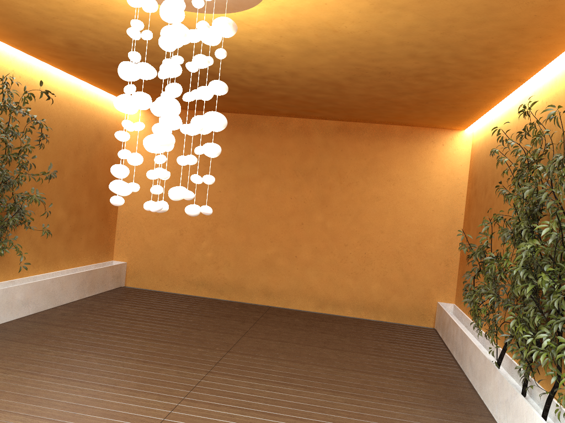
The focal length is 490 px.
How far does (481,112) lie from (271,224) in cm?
344

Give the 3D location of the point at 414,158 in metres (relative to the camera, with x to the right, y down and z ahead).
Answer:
(2.00, -0.81, 7.42)

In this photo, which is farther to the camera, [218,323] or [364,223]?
[364,223]

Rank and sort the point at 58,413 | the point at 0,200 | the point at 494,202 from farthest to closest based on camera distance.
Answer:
the point at 494,202, the point at 0,200, the point at 58,413

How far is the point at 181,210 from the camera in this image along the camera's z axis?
7.98 metres

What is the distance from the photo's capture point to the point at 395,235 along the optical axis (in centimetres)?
745

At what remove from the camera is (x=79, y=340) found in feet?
16.5

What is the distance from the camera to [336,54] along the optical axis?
438 centimetres

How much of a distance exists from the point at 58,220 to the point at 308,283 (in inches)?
147

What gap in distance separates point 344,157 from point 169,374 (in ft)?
14.5

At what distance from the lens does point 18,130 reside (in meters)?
5.64

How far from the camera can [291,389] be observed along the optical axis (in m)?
4.27

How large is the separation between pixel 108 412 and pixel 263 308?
160 inches

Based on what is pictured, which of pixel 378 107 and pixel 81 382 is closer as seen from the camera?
pixel 81 382

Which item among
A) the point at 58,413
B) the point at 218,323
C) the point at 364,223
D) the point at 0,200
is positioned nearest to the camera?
the point at 58,413

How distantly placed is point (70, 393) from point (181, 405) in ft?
2.80

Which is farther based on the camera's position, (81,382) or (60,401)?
(81,382)

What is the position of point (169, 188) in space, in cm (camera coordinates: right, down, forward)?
(-186, -38, 802)

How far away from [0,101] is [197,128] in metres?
3.62

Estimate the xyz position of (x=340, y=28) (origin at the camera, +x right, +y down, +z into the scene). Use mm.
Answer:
(442, -1402, 3749)

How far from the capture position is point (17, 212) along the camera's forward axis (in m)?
5.36

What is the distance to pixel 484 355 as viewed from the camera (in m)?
4.58

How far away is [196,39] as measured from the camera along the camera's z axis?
9.94 ft
